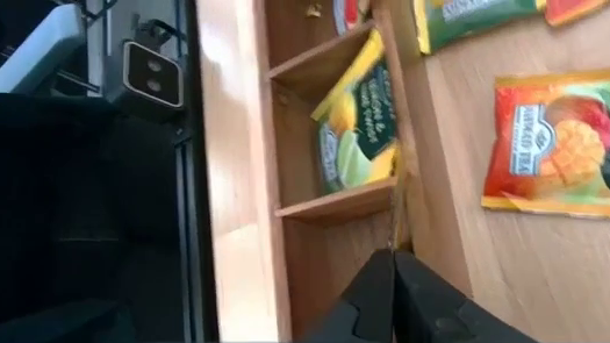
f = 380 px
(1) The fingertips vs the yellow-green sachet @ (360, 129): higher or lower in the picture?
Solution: Lower
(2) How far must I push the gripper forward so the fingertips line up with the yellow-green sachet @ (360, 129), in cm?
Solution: 8.4 cm
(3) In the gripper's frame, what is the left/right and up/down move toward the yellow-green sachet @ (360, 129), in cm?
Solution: Left: 1.0 cm, up: 2.8 cm
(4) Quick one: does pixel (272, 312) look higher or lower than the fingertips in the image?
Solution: Lower
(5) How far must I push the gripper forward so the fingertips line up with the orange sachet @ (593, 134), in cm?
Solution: 6.5 cm
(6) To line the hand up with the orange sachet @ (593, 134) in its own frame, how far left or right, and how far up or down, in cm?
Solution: Right: 8.9 cm, up: 2.9 cm
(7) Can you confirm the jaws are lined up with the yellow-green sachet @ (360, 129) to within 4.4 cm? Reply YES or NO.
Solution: YES
